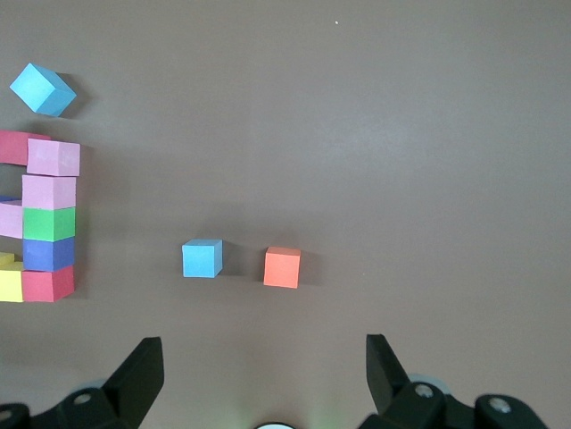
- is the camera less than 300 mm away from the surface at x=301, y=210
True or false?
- false
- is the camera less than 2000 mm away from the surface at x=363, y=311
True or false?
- true
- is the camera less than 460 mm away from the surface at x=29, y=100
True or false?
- false
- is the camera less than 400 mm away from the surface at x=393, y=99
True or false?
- false
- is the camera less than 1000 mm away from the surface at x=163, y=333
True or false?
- true
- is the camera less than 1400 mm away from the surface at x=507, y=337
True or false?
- true
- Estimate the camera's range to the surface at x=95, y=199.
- 688 mm
